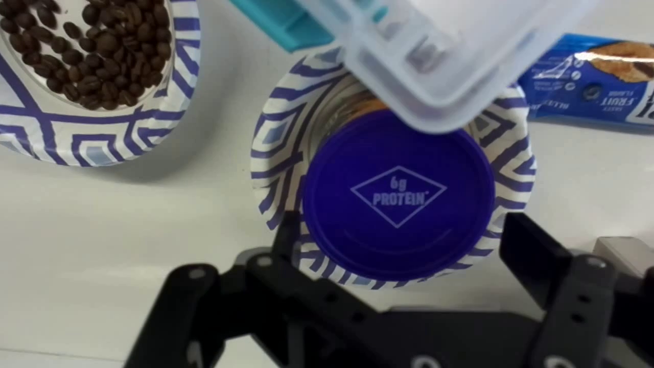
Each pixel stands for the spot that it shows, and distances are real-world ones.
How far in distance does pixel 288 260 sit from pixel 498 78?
0.08 m

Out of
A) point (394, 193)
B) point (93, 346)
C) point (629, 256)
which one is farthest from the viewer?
point (93, 346)

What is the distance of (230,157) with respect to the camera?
23.5 cm

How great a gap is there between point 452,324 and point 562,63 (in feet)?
0.53

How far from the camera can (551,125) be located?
21.6 centimetres

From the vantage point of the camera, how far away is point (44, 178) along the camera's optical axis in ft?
0.82

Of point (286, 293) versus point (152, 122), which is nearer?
point (286, 293)

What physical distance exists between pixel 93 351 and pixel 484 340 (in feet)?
1.13

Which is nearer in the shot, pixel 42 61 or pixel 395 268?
pixel 395 268

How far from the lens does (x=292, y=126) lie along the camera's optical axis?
20.1 cm

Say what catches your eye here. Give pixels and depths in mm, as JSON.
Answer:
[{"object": "tote", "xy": [434, 109], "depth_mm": 86}, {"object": "tin", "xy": [398, 243], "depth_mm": 181}]

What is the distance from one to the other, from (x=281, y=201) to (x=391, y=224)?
0.219 ft

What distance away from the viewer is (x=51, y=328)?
310 mm

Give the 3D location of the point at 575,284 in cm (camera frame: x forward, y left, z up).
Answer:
(9.7, -6.4, -2.6)

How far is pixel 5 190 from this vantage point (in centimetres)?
25.7

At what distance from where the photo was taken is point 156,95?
20.1cm

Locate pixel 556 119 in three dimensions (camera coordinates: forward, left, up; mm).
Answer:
(212, -129, 37)

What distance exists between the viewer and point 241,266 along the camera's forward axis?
4.73 inches
